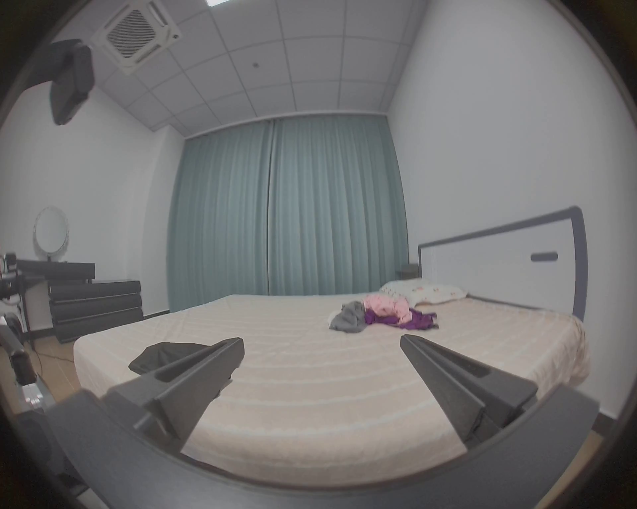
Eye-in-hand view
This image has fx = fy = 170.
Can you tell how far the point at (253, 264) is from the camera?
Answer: about 1.970 m
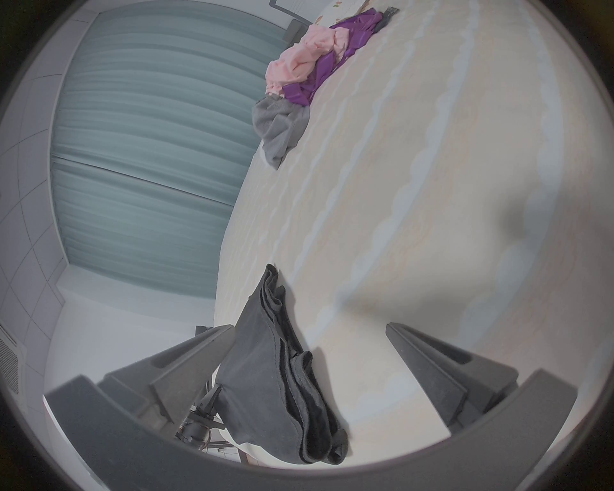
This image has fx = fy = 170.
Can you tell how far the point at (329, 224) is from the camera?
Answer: about 0.161 m
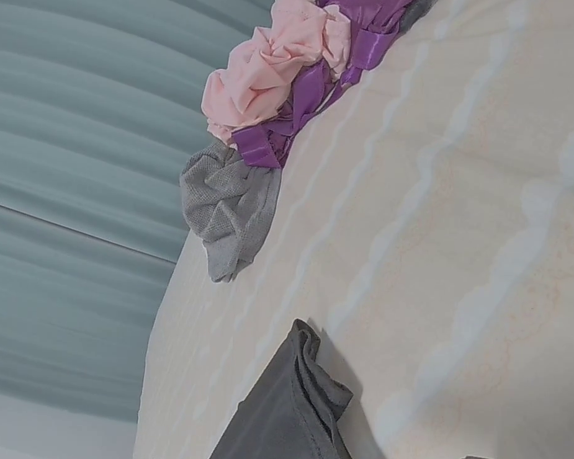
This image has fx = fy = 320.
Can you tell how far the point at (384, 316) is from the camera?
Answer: about 0.158 m
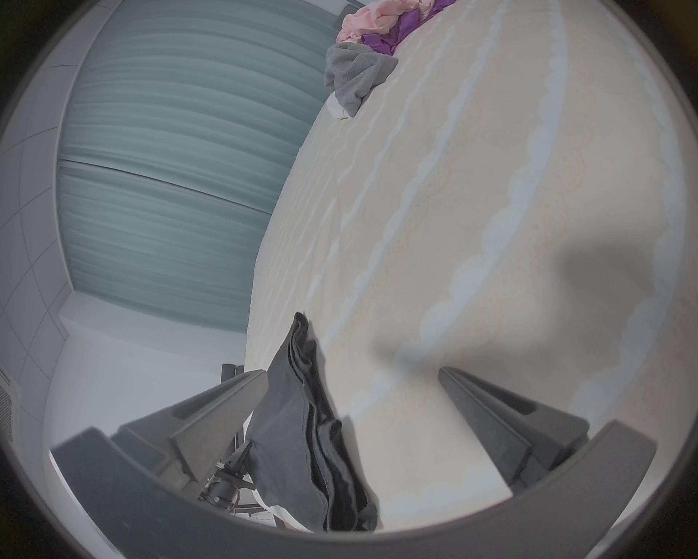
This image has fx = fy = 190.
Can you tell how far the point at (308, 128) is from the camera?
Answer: about 1.153 m
